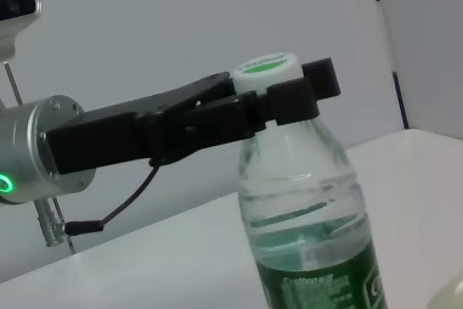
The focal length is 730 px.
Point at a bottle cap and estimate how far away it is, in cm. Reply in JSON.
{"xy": [259, 73], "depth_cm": 37.7}
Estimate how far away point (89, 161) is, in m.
0.39
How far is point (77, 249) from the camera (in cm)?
79.2
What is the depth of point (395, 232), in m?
0.61
